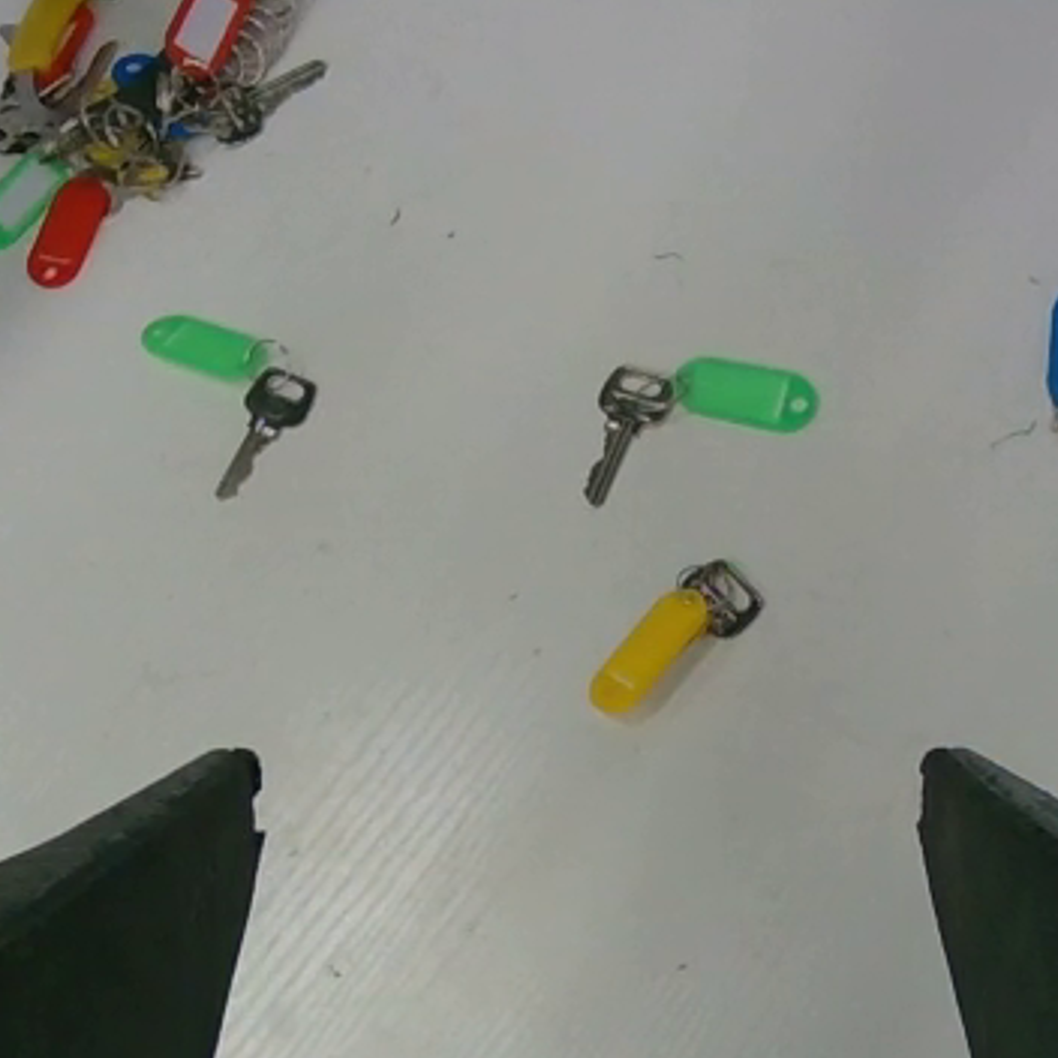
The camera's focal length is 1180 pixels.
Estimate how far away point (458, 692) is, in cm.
37.8
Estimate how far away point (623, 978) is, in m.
0.346
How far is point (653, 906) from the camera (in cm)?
35.1
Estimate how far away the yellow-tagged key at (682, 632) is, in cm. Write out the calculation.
Actual size: about 6.2 cm
Edges: (604, 711), (740, 575)
Size in pixels = sqrt((740 - 604)^2 + (711 - 575)^2) = 192 px
Depth = focal length * actual size / size in pixels = 1180 * 6.2 / 192 = 38.1 cm
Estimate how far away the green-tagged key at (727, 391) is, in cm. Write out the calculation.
Actual size: about 4.8 cm
Edges: (673, 382), (815, 407)
Size in pixels = sqrt((815 - 673)^2 + (407 - 382)^2) = 144 px
Depth = focal length * actual size / size in pixels = 1180 * 4.8 / 144 = 39.3 cm
